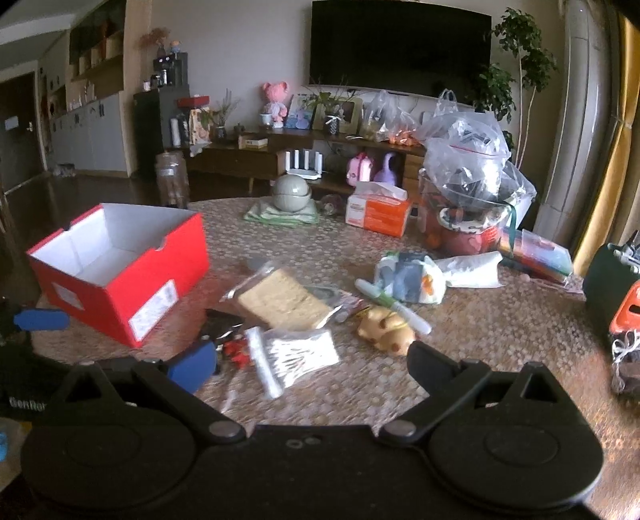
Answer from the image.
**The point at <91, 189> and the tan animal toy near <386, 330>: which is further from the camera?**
the point at <91, 189>

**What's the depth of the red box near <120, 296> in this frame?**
approx. 0.301 m

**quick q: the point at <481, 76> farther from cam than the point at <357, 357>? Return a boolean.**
true

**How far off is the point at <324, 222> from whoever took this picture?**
approx. 0.675 m

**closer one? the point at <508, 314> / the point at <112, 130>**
the point at <508, 314>

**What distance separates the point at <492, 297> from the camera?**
approx. 0.468 m

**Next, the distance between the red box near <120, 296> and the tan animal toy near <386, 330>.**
approx. 0.323 m

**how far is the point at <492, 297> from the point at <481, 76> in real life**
approx. 1.424 m

